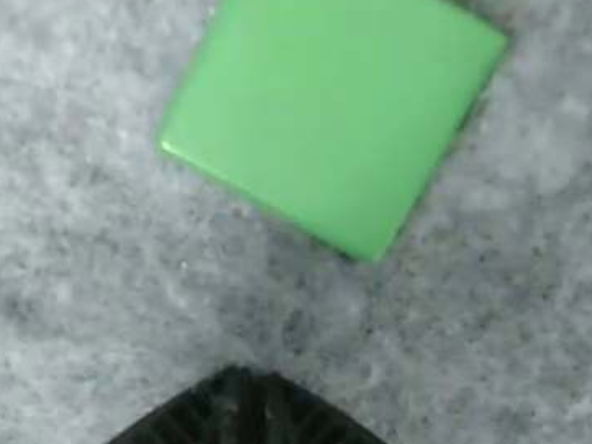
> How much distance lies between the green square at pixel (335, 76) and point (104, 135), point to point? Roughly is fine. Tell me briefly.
Around 3 centimetres, point to point.
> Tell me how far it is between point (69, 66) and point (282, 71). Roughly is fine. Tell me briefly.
roughly 3 centimetres
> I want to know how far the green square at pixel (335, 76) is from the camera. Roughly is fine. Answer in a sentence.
It's roughly 10 centimetres from the lens.
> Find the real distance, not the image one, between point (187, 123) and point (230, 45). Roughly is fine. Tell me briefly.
About 1 centimetre.
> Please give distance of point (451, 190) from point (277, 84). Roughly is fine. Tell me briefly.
Around 3 centimetres.
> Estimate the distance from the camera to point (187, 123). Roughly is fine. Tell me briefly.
Roughly 10 centimetres.
